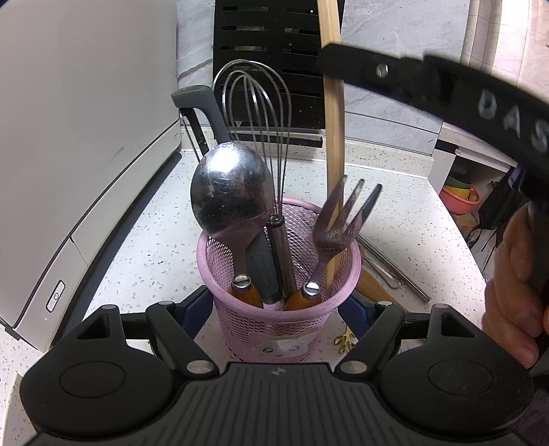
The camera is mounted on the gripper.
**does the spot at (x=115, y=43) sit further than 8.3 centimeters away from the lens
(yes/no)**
yes

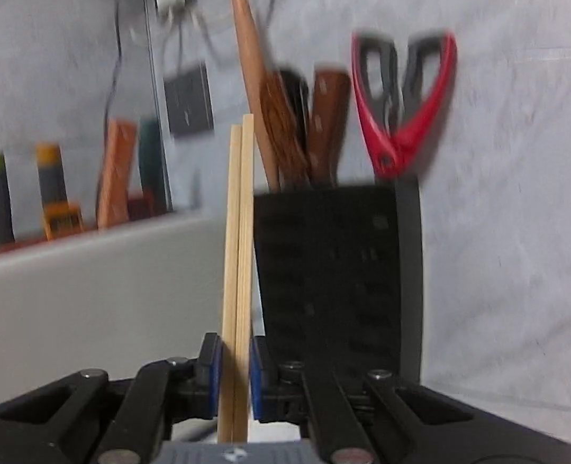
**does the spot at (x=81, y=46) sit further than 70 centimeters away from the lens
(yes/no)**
no

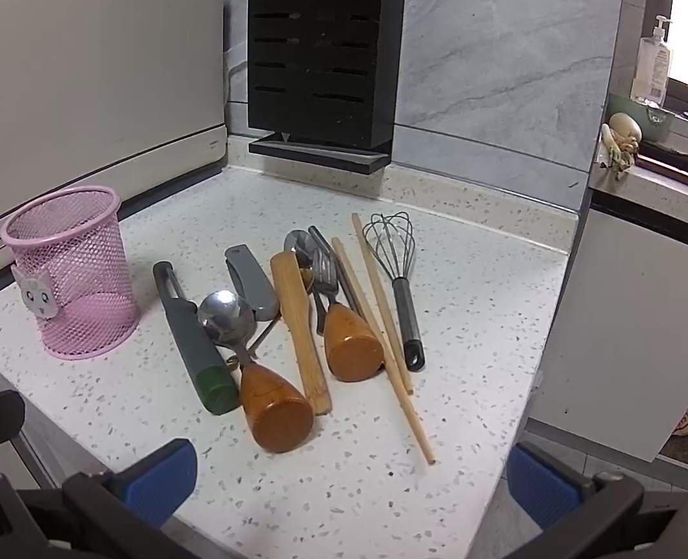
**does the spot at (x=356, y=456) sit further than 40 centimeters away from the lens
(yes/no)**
no

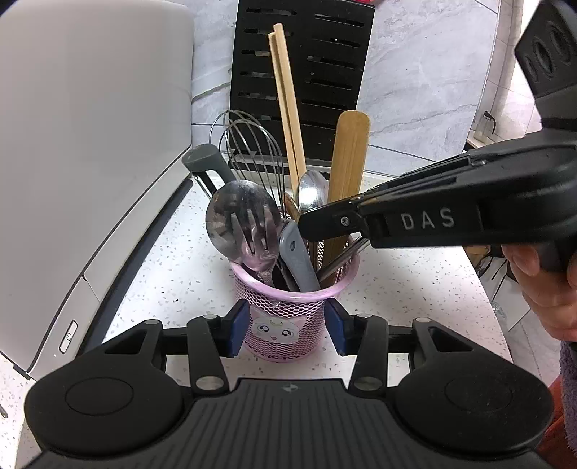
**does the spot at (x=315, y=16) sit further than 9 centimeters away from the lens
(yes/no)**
yes

